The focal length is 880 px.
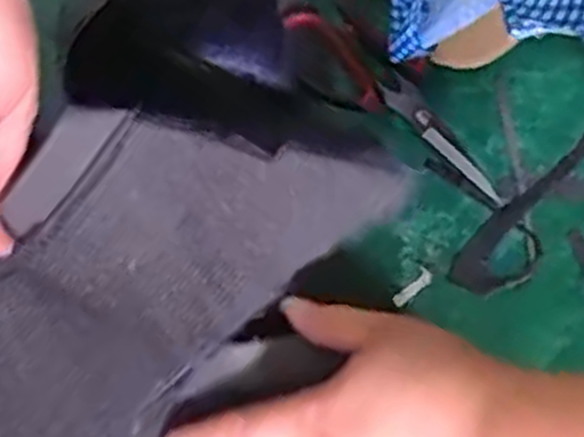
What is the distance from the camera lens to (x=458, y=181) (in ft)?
1.87

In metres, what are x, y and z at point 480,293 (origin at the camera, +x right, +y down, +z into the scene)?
(0.117, 0.047, 0.542)

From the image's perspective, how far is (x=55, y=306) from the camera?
38.7 cm

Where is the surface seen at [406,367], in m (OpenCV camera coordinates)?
(0.045, 0.059, 0.345)

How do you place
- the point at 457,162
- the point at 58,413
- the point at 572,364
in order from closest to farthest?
1. the point at 58,413
2. the point at 572,364
3. the point at 457,162

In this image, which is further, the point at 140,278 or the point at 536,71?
the point at 536,71

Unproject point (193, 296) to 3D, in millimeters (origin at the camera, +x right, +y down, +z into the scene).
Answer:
(-42, 33, 381)

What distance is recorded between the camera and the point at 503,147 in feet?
1.89

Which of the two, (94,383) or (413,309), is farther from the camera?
(413,309)

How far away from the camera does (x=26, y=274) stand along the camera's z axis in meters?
0.39

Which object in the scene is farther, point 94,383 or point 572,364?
point 572,364

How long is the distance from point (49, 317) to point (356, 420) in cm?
14.1

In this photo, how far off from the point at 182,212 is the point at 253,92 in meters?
0.21

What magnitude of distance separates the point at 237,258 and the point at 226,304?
20mm

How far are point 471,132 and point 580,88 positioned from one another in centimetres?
8.3

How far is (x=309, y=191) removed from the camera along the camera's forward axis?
0.35m

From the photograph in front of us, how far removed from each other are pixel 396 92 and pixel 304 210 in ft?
0.82

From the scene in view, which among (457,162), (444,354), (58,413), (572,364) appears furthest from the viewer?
(457,162)

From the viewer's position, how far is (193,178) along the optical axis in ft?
1.22

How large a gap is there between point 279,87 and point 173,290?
9.15 inches

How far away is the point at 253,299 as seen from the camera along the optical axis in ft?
1.24

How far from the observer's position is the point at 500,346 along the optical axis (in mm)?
529

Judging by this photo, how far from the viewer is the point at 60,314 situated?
1.270 ft
